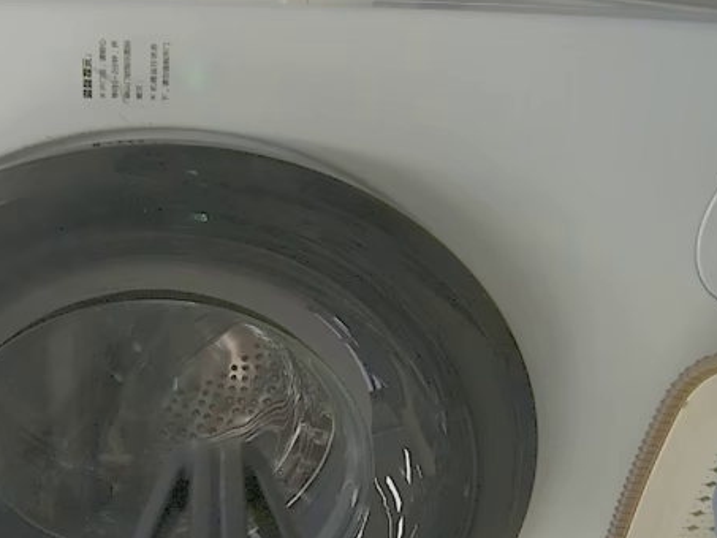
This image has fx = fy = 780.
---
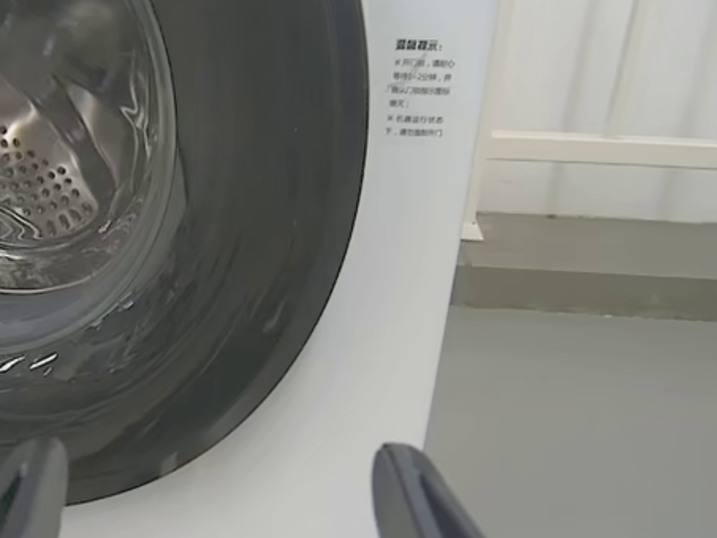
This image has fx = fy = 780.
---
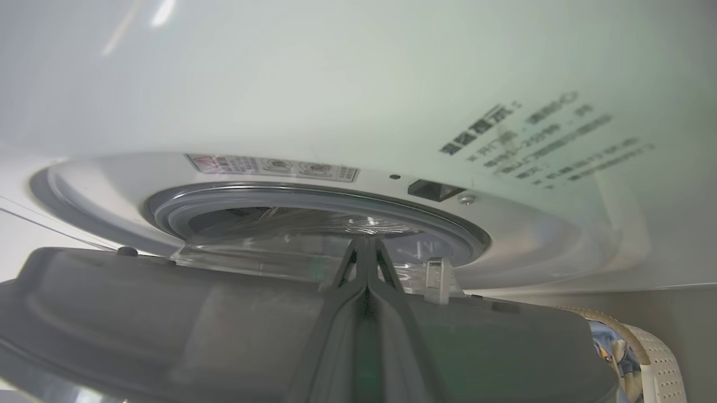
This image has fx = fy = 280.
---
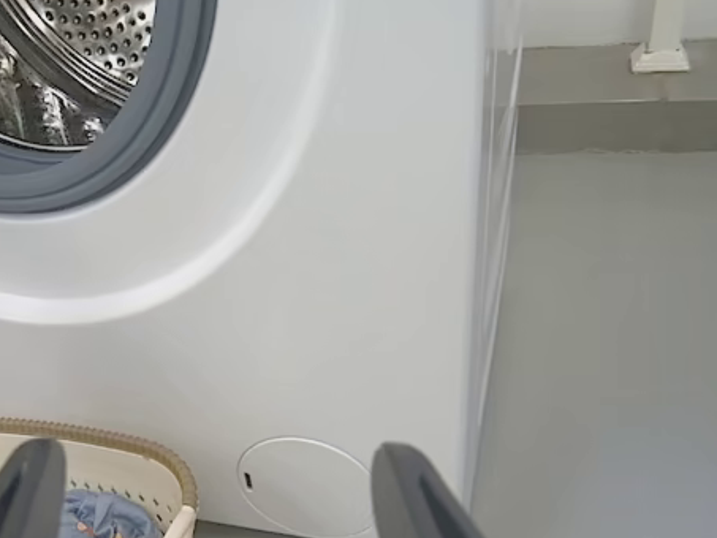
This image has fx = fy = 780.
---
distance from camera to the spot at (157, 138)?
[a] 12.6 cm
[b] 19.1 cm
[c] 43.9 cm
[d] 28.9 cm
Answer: [c]
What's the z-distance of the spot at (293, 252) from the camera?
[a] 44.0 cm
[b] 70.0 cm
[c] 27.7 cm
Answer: [a]
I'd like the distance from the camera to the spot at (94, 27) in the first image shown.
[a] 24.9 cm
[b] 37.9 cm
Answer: [b]
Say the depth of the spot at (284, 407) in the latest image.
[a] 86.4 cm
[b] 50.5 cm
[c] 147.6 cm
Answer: [b]
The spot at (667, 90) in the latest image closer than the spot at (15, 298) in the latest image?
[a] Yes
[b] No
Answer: [b]
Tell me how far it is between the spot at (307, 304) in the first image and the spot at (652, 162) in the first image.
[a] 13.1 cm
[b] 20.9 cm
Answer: [b]
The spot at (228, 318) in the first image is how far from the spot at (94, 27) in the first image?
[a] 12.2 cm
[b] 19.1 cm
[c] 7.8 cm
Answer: [b]
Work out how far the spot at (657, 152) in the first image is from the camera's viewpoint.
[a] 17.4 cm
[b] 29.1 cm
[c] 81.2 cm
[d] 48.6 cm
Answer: [d]
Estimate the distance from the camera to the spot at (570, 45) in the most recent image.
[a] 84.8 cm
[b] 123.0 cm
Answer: [b]
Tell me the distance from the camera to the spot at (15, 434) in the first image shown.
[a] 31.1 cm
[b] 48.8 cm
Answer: [b]
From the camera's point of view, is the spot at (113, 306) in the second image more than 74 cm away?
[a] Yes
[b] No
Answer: [b]
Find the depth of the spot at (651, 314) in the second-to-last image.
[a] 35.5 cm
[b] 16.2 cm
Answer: [a]
